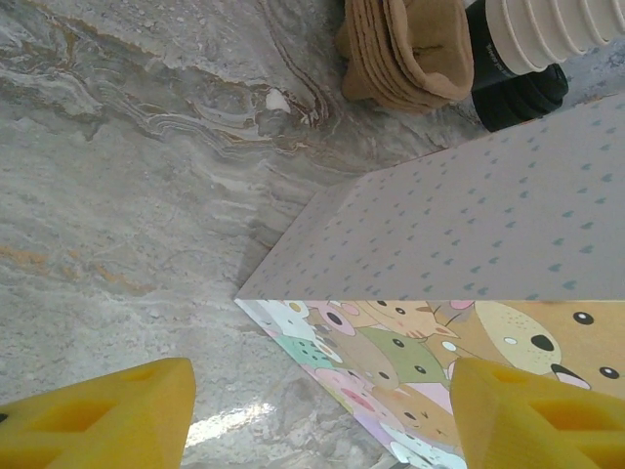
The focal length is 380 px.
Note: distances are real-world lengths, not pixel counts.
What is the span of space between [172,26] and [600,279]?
26.7cm

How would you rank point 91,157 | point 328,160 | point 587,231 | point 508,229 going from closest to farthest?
point 587,231 < point 508,229 < point 91,157 < point 328,160

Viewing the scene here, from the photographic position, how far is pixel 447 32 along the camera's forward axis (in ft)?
1.06

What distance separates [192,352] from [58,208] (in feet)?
0.35

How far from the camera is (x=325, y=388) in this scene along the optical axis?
0.920ft

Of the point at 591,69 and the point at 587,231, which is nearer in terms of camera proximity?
the point at 587,231

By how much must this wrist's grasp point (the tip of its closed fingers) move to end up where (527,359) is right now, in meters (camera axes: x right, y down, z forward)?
(0.071, 0.007, 0.037)

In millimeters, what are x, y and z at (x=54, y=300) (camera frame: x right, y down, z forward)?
(-130, 32, 188)

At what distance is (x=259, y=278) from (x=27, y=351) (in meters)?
0.12

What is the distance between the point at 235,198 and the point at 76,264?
0.332 feet

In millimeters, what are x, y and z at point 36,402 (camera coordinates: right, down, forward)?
(-50, 30, 68)

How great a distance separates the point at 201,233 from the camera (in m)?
0.24

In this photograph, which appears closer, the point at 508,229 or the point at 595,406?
the point at 595,406

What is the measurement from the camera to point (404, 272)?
160 mm

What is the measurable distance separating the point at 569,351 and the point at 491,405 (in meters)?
0.06

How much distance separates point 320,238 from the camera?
0.766ft

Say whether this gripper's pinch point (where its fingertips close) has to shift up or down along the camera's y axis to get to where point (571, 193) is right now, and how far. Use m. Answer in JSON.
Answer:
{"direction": "up", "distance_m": 0.049}

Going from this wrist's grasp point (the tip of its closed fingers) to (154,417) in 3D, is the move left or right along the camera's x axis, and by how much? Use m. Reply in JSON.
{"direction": "left", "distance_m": 0.033}

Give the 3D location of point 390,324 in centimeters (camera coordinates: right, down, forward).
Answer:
(3.1, 3.9, 16.5)

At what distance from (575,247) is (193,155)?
21.0cm

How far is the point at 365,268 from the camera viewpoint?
0.593 ft

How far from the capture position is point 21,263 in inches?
7.17

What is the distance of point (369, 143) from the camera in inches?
13.76

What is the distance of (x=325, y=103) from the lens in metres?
0.32

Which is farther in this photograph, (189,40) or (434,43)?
(434,43)

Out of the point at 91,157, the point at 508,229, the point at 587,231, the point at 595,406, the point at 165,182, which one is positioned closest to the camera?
the point at 595,406

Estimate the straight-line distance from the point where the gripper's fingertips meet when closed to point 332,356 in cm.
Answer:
13.7
